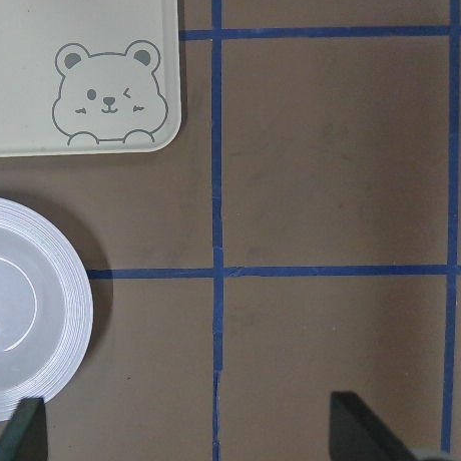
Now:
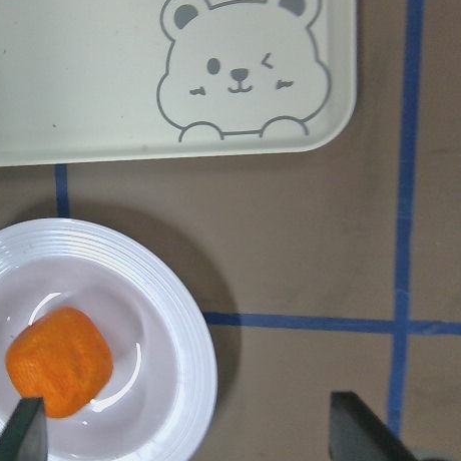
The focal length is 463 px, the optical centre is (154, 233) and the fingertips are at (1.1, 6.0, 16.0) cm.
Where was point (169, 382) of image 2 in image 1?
[58, 321]
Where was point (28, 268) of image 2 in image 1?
out of view
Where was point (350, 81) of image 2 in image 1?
[179, 108]
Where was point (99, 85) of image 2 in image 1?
[10, 103]
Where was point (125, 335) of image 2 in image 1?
[25, 290]
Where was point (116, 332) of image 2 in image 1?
[18, 288]
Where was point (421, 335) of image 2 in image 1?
[231, 277]
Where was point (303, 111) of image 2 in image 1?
[151, 126]
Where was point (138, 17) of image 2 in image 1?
[39, 59]
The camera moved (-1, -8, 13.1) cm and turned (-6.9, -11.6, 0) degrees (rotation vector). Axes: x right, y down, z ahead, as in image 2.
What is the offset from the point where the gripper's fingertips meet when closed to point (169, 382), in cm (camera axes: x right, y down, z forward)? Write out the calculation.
Match in image 1: (58, 321)
Lens distortion: small
Without the rotation = (58, 321) rotated by (6.9, 11.6, 0) degrees = (154, 263)
Disparity in y = 263 - 382 = -119 px
Pixels from centre = 263 - 233 = 30 px
Depth = (focal length * move down - pixels from centre * move ahead) / disparity = (463 * (-8) - 30 * 13.1) / (-119) = (-3704 - 393) / (-119) = -4097 / (-119) = 34.4 cm
Right of the camera = (x - centre x) * depth / focal length = (169 - 154) * 34.4 / 463 = 1.1 cm
Down from the camera = (y - centre y) * depth / focal length = (382 - 233) * 34.4 / 463 = 11.1 cm
From the fingertips = (right, down, depth) - fingertips = (1.1, 11.1, 34.4) - (1.1, 6.0, 16.0) = (0.0, 5.1, 18.4) cm
Between the fingers? no
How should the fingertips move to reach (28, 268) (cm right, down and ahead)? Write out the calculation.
Match in image 1: out of view, so can't triangulate
Estimated depth ~ 35.2 cm
Right of the camera = (x - centre x) * depth / focal length = (28 - 154) * 35.2 / 463 = -9.6 cm
Down from the camera = (y - centre y) * depth / focal length = (268 - 233) * 35.2 / 463 = 2.7 cm
From the fingertips = (right, down, depth) - fingertips = (-9.6, 2.7, 35.2) - (1.1, 6.0, 16.0) = (-10.7, -3.3, 19.2) cm
Between the fingers? no
